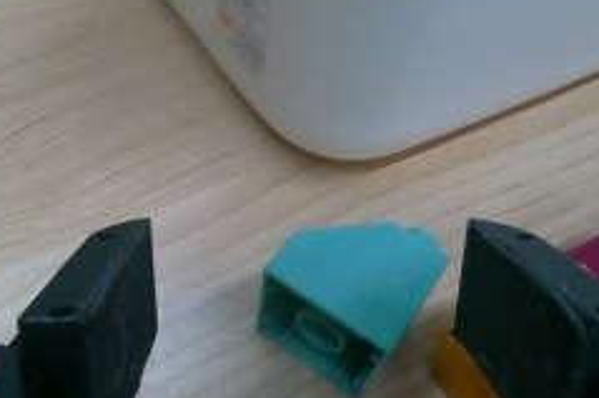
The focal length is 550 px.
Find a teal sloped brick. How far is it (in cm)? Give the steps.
Location: (352, 294)
Edges: (286, 241), (407, 326)
Apparent size = sqrt((407 - 286)^2 + (326 - 241)^2) = 148 px
Real size ≈ 3.1 cm
Distance = focal length * real size / apparent size = 550 * 3.1 / 148 = 11.5 cm
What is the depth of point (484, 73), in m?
0.153
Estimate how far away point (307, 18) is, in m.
0.127
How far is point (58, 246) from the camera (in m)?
0.151
